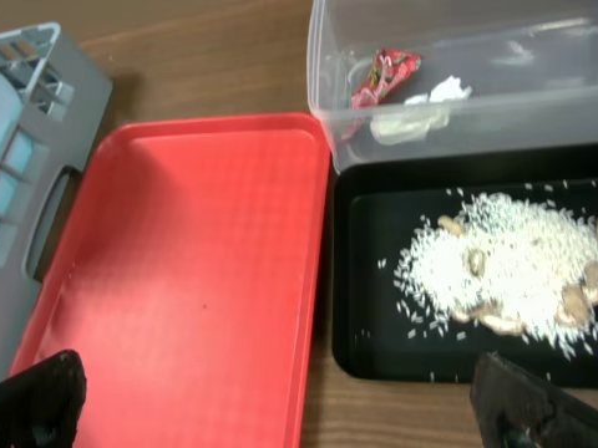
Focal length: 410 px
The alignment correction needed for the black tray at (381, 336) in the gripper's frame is 84 mm to the right and 151 mm down.
